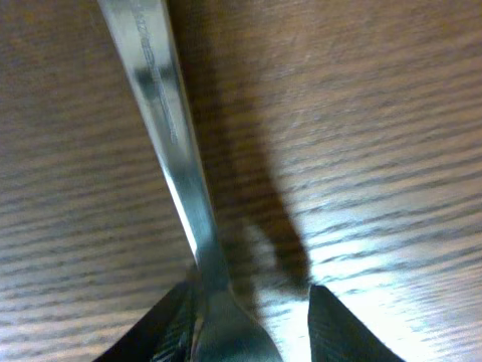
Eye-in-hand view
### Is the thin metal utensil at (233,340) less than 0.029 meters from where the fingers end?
yes

